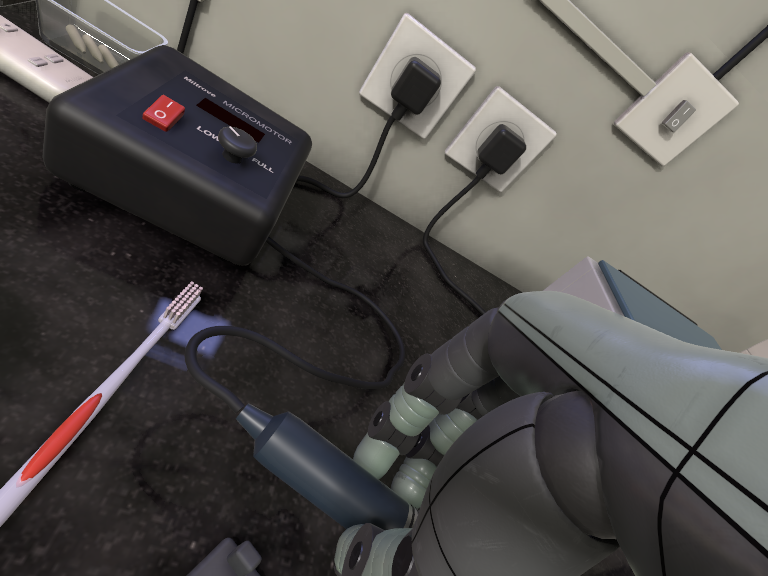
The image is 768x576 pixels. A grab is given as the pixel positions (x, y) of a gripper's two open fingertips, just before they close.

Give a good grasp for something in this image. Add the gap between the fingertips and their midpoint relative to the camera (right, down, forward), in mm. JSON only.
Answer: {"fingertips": [[12, 451], [65, 479]], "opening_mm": 25, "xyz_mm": [-154, 79, 186]}

